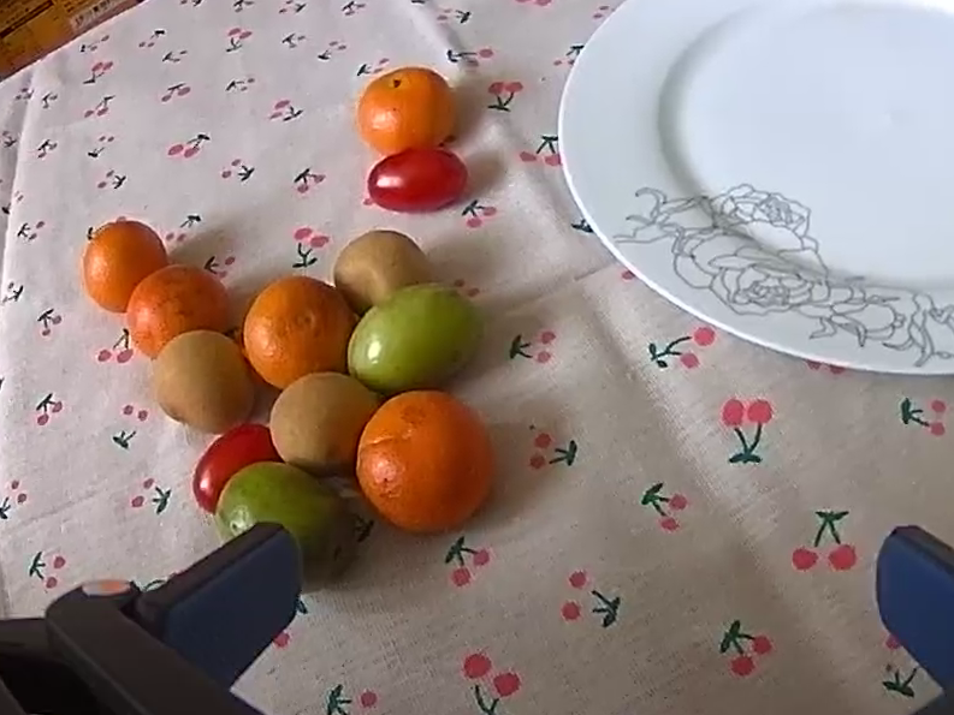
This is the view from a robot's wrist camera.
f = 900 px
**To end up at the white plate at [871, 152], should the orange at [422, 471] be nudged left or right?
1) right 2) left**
1

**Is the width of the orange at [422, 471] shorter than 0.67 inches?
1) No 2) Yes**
1

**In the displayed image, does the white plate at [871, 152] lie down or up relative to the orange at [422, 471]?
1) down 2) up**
2

